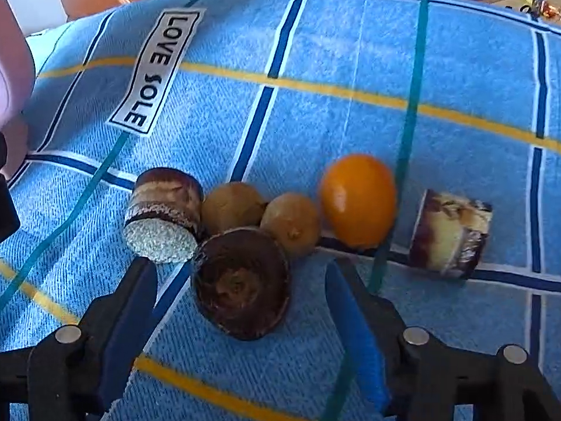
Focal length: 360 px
Question: need width of the dark maroon round fruit seen at x=239, y=278
Answer: About 0.034 m, judging by the image.

